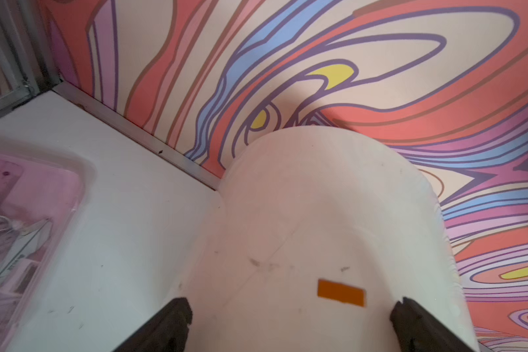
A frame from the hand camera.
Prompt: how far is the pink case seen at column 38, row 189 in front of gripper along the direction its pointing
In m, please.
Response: 0.141 metres

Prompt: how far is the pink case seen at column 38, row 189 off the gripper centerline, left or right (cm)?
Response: 26.3 centimetres to the left

